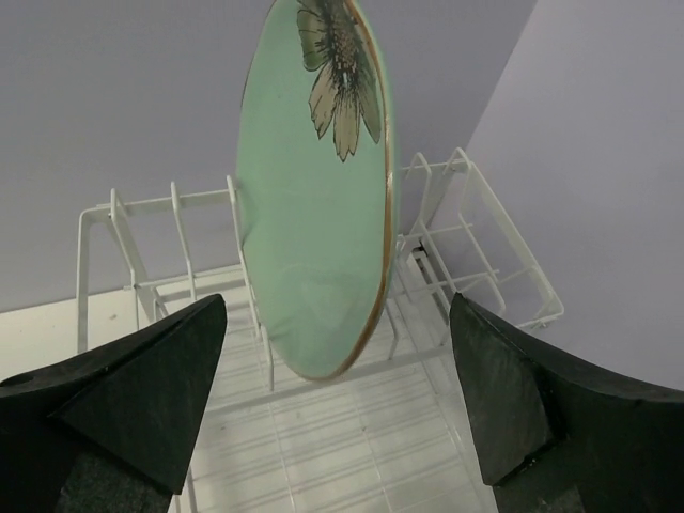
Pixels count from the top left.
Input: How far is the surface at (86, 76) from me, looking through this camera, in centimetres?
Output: 29.5 centimetres
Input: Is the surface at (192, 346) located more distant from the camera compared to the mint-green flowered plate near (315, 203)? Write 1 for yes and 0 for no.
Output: 0
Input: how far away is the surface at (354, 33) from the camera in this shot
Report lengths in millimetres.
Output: 158 millimetres
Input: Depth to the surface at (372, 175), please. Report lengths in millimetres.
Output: 161 millimetres
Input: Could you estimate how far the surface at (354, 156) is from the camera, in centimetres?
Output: 17.9 centimetres
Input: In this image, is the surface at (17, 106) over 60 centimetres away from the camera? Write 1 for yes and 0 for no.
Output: 0
